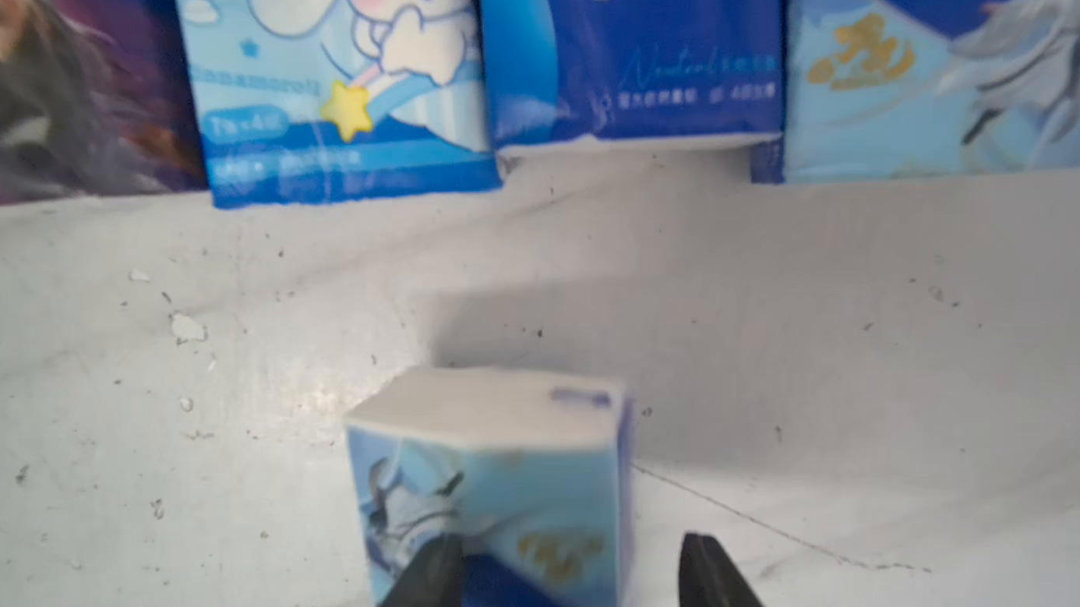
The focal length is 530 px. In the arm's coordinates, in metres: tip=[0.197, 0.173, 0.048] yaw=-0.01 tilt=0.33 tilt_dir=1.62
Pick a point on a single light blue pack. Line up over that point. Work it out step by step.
Single light blue pack: pixel (490, 480)
Where the gripper would land: (576, 567)
Gap right in the picture ≈ -0.015 m
Gap up in the picture ≈ 0.018 m
Picture right, in the arm's axes = (cos(yaw), sin(yaw)) = (cos(-0.01), sin(-0.01)) = (1.000, -0.010)
Picture up, in the arm's axes = (-sin(yaw), cos(yaw)) = (0.010, 1.000)
Move = gap right · picture right + gap up · picture up = -0.015 · (1.000, -0.010) + 0.018 · (0.010, 1.000) = (-0.015, 0.018) m
Goal = tip + move = (0.197, 0.173) + (-0.015, 0.018) = (0.182, 0.191) m
Distance to move = √((-0.015)² + 0.018²) = 0.023 m
Lined up to begin with (within 0.02 m)? 0.023 ≥ 0.02, so no
